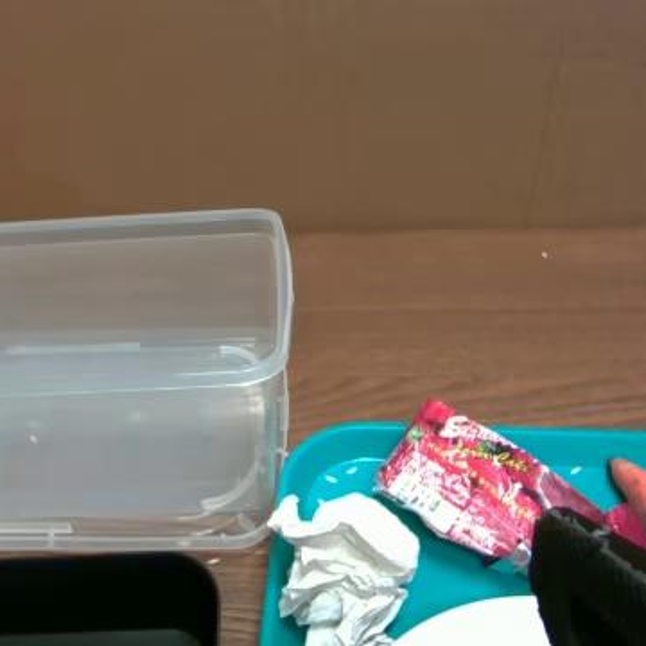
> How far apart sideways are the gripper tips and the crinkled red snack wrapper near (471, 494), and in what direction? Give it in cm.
10.5 centimeters right
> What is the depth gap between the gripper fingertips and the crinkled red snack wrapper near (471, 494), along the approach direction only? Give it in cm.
about 14.8 centimeters
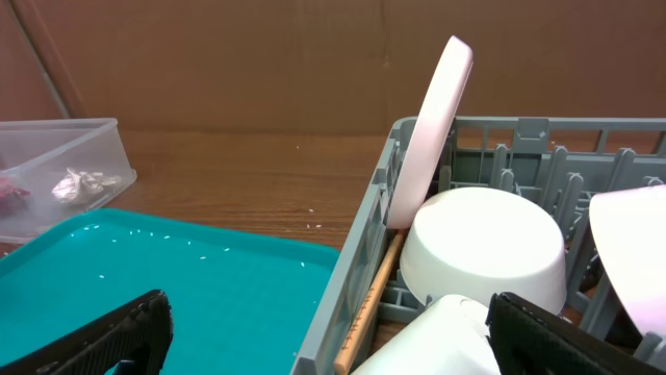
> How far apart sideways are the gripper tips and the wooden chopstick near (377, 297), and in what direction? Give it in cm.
3.2 centimeters right
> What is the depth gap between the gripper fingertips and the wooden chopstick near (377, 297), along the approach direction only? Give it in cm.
about 10.8 centimeters
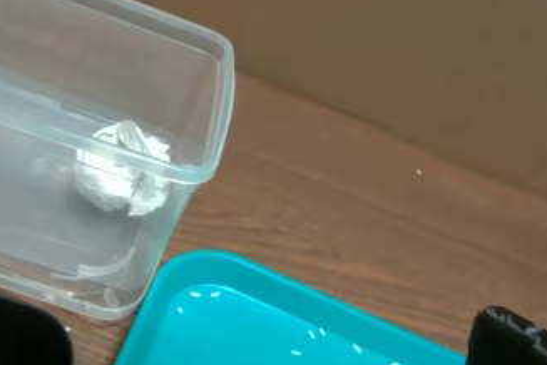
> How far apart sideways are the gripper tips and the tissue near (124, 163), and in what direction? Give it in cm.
3.8 centimeters left
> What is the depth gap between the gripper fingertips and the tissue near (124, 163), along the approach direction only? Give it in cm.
about 13.8 centimeters
